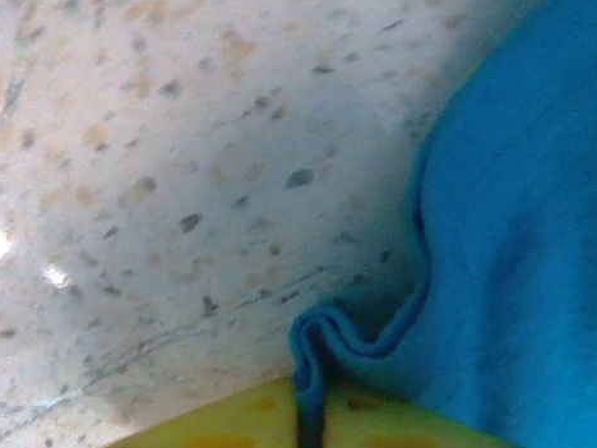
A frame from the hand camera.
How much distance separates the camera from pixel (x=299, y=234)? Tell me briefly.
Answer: Close to 3.2 in.
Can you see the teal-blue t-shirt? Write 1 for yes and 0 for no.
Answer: 1
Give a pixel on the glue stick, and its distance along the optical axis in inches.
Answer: I don't see any glue stick in this image.
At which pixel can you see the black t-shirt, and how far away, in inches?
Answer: I can't find the black t-shirt in this picture.
